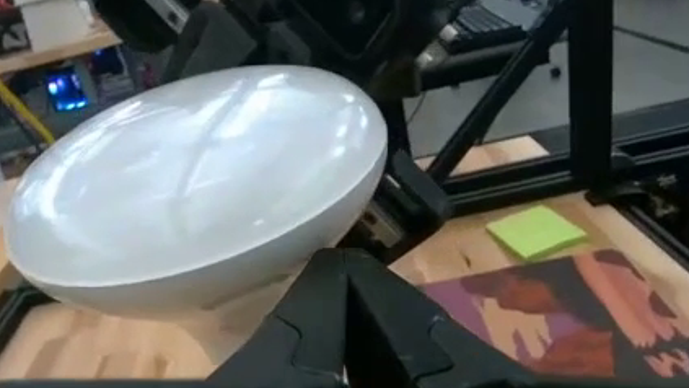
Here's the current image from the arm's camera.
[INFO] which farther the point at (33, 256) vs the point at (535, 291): The point at (535, 291).
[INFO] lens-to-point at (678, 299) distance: 0.47 meters.
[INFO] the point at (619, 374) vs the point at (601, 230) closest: The point at (619, 374).
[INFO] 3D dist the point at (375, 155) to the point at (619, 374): 0.37 meters.
